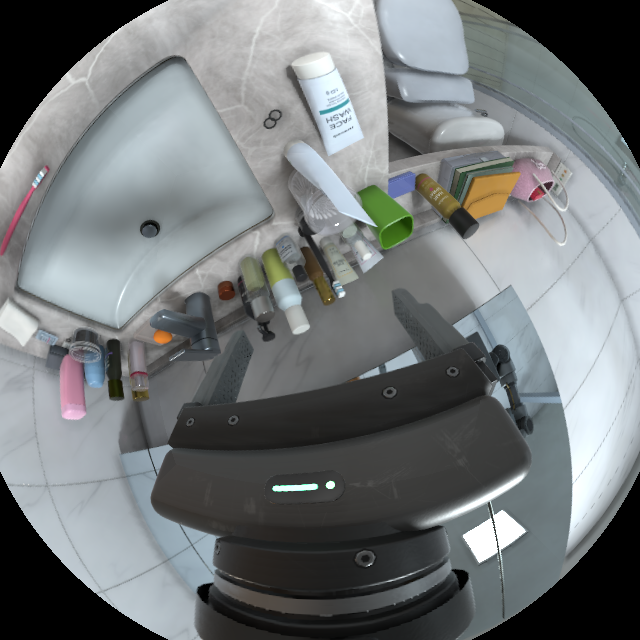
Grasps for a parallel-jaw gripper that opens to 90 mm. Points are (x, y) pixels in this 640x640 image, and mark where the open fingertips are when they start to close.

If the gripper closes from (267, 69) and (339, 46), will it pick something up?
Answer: No

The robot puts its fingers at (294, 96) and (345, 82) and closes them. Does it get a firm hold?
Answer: Yes

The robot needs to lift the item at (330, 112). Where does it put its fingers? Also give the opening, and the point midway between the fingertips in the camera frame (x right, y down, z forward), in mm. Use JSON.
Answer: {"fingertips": [[292, 98], [353, 92]], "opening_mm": 77, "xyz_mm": [5, -256, 144]}

